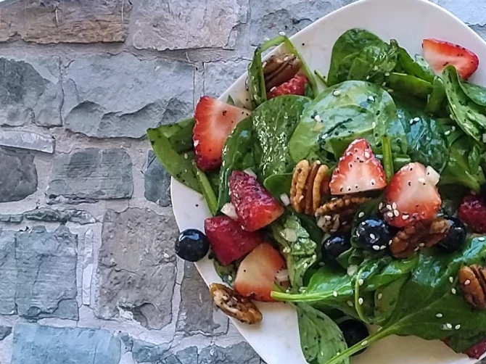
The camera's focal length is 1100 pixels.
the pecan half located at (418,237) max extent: 1 inch.
